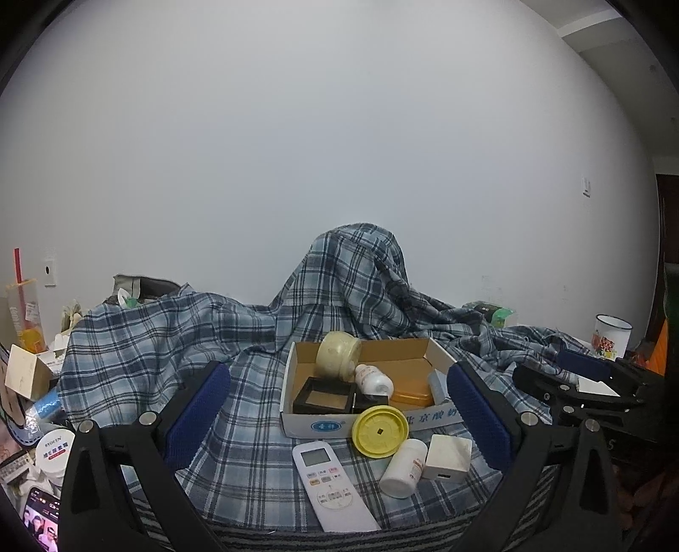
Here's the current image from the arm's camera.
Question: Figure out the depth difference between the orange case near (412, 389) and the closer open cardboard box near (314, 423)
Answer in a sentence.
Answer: Taking the open cardboard box near (314, 423) as the reference, the orange case near (412, 389) is farther away by 105 mm.

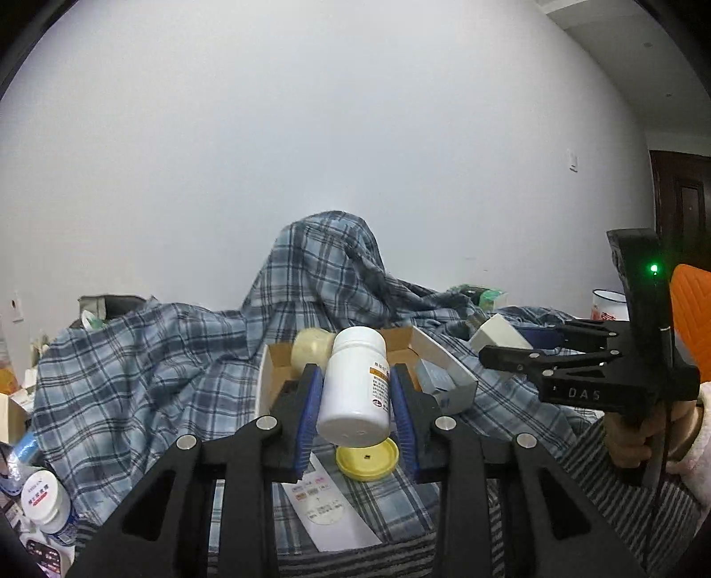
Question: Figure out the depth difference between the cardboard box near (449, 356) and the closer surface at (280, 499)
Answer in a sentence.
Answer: Taking the surface at (280, 499) as the reference, the cardboard box near (449, 356) is farther away by 159 mm.

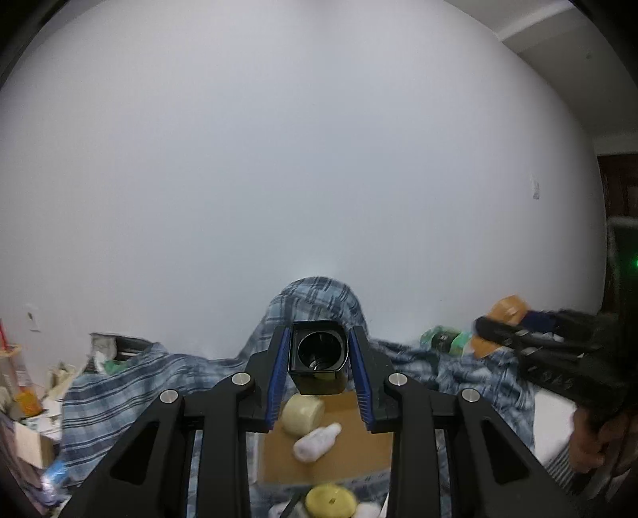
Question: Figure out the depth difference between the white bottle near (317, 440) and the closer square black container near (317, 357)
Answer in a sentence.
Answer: Taking the square black container near (317, 357) as the reference, the white bottle near (317, 440) is farther away by 154 mm.

